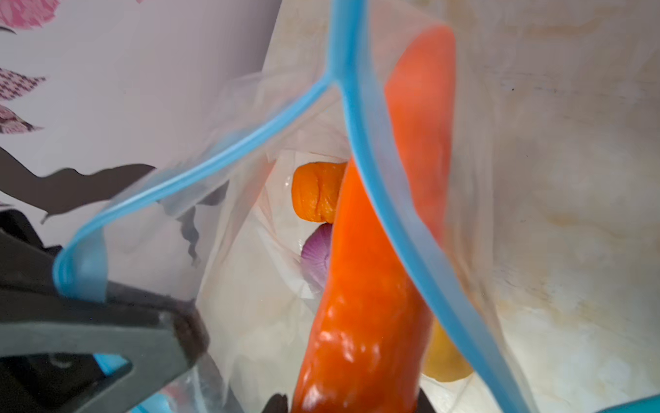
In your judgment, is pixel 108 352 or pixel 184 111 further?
pixel 184 111

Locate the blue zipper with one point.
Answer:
[397,225]

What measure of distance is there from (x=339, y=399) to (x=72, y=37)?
557 mm

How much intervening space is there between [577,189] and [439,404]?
189 mm

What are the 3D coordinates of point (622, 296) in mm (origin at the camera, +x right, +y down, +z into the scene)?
(181, 52, 194)

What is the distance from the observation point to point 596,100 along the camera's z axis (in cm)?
21.9

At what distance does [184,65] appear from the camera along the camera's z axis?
537 mm

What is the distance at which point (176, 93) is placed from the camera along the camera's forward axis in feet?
1.773

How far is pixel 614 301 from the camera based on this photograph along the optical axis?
0.643ft

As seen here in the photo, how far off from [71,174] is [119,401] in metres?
0.512

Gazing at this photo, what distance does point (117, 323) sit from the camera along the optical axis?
0.277 ft

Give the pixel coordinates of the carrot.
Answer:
(373,270)

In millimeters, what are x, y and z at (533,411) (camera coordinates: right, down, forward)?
(140, 132, 216)

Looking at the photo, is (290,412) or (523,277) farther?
(523,277)

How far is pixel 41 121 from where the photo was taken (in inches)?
17.85

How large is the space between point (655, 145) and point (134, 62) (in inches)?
23.18

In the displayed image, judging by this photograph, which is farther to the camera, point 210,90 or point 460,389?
point 210,90

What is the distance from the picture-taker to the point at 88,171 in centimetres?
50.1

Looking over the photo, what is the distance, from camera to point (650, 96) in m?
0.199
